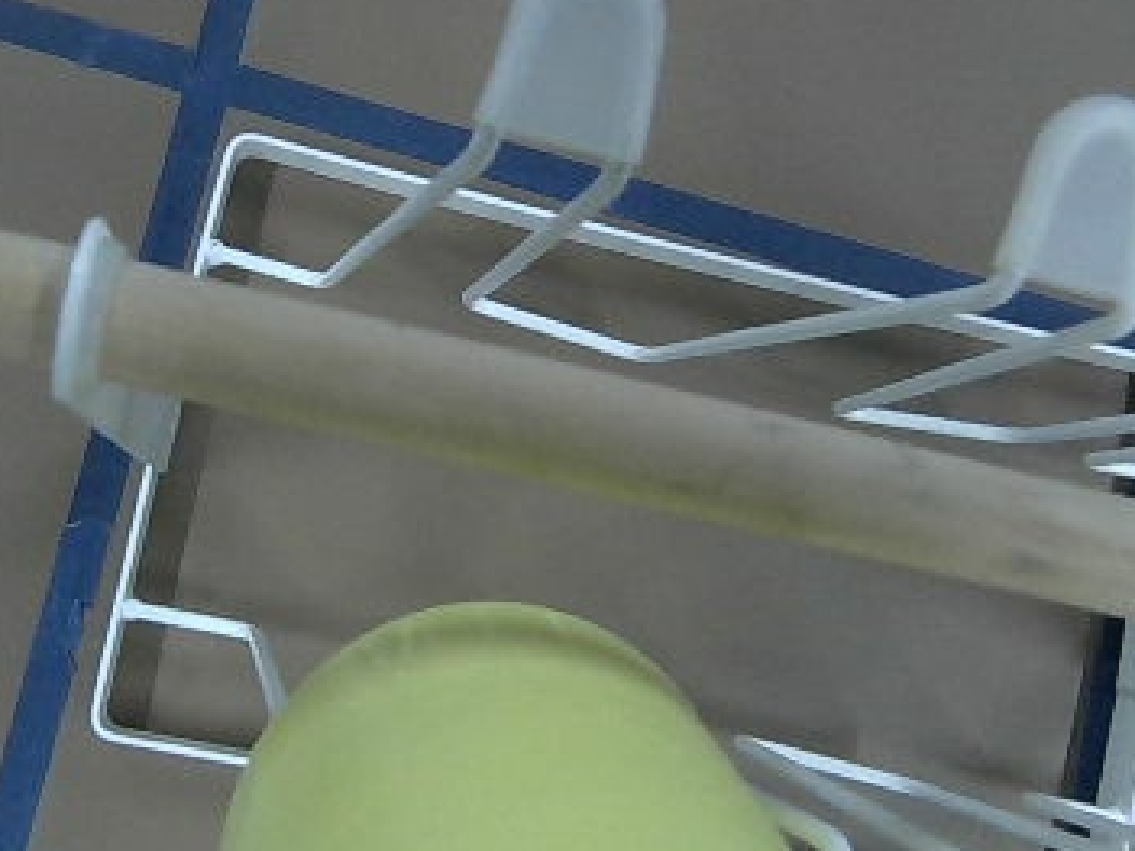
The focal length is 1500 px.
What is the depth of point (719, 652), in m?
0.337
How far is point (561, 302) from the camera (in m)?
0.339
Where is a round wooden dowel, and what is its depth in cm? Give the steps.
Position in the image: (208, 344)
Opposite edges: (783, 536), (810, 422)
Size in pixels = sqrt((810 - 783)**2 + (536 - 422)**2) = 117 px
Real size ~ 1.3 cm
Depth = focal length * real size / size in pixels = 1500 * 1.3 / 117 = 16.7 cm
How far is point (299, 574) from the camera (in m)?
0.328
